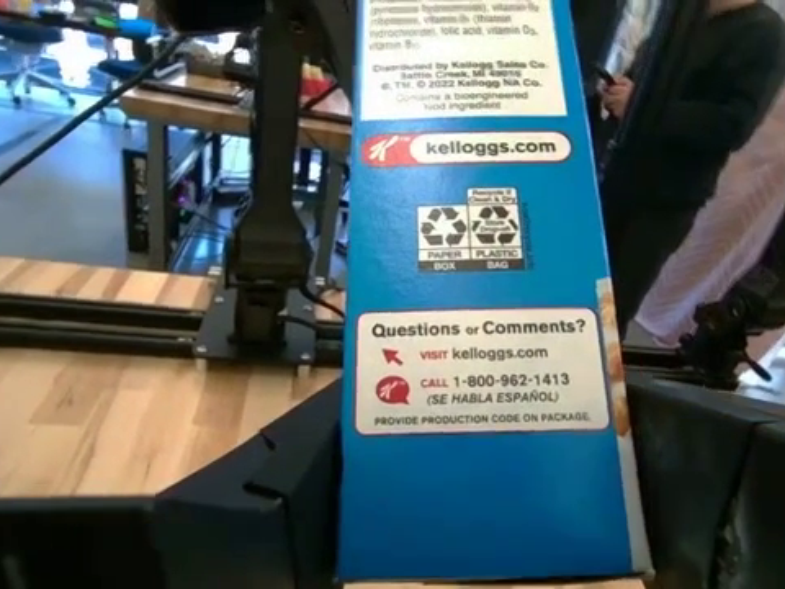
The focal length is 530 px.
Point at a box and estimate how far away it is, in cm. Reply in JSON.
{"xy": [491, 481], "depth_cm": 7.4}
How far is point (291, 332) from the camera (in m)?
0.618
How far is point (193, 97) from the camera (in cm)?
185.3
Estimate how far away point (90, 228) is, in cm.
239.7
